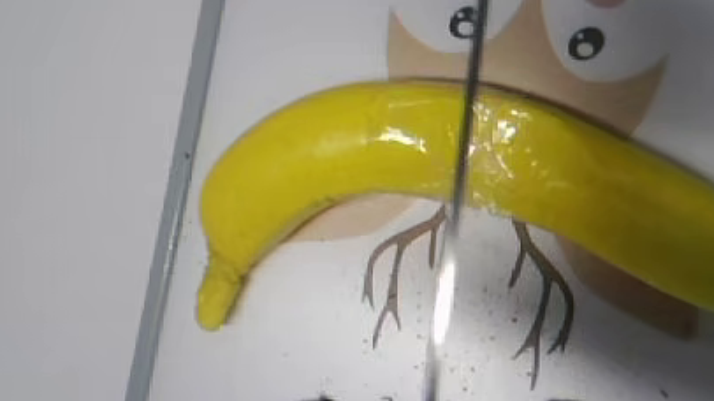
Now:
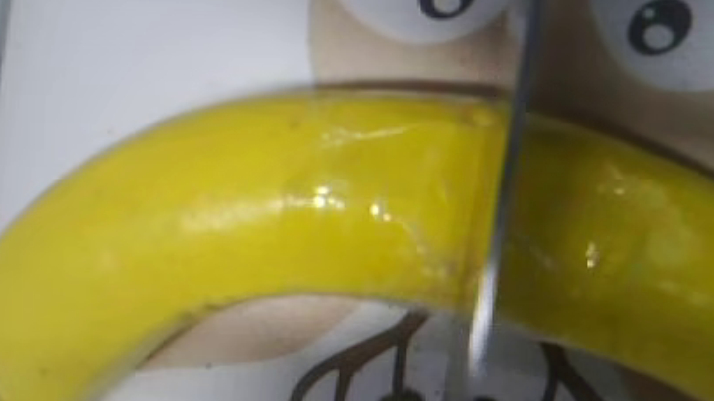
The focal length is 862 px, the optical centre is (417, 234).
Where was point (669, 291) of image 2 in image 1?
[568, 187]
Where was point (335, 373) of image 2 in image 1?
[395, 245]
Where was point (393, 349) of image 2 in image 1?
[429, 231]
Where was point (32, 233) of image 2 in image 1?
[236, 155]
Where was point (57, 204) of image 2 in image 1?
[250, 140]
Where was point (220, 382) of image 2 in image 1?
[330, 250]
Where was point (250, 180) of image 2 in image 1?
[350, 127]
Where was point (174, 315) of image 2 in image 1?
[308, 201]
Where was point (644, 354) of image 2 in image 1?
[556, 223]
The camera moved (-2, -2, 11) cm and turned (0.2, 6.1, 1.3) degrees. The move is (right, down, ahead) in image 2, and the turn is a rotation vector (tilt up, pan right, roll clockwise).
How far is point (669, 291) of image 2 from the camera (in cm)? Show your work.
Match in image 1: (568, 187)
Lens distortion: small
Corrected for the turn = (568, 187) rotated by (-0.2, -6.1, -1.3) degrees = (474, 188)
Shift in x = 474 - 669 = -195 px
Pixels from centre = 474 - 417 = 57 px
Depth = (focal length * move right - pixels from centre * move ahead) / shift = (862 * (-2) - 57 * 11) / (-195) = (-1724 - 627) / (-195) = -2351 / (-195) = 12.1 cm
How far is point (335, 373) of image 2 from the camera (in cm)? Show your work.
Match in image 1: (395, 245)
Lens distortion: small
Corrected for the turn = (395, 245) rotated by (-0.2, -6.1, -1.3) degrees = (303, 250)
Shift in y = 250 - 373 = -123 px
Pixels from centre = 250 - 234 = 16 px
Depth = (focal length * move down - pixels from centre * move ahead) / shift = (862 * (-2) - 16 * 11) / (-123) = (-1724 - 176) / (-123) = -1900 / (-123) = 15.4 cm
